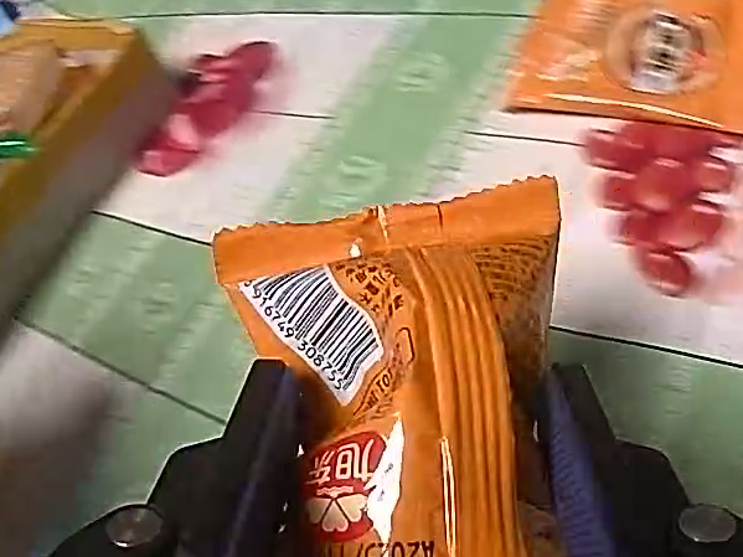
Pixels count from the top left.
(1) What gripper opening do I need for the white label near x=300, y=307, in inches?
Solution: 0.5 in.
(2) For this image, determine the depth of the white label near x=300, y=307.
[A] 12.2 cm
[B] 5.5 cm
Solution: [A] 12.2 cm
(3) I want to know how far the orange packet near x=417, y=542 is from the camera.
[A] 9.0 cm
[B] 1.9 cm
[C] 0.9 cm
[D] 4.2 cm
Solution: [A] 9.0 cm
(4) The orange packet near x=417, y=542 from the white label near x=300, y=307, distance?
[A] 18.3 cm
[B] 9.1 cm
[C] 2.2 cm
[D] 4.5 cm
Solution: [D] 4.5 cm
